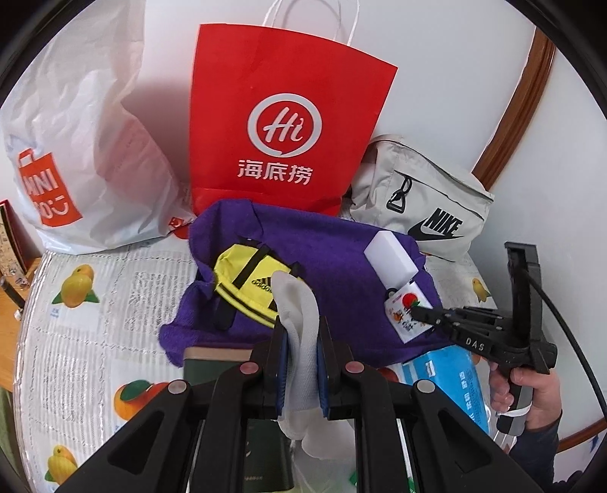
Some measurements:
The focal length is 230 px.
### Would you say the spot at (x=192, y=432) is behind the spot at (x=236, y=144), depth-wise, from the camera's view? Yes or no?
no

### From where the camera is, is the spot at (x=194, y=148) the more distant one compared to the spot at (x=483, y=341)? Yes or no?
yes

### I need the actual distance from the spot at (x=276, y=135) to the spot at (x=391, y=306), not the on-screen one. Tell me briefly.
Around 10.2 inches.

### Is the camera closer to the spot at (x=276, y=135) than to the spot at (x=391, y=306)? Yes or no?
yes

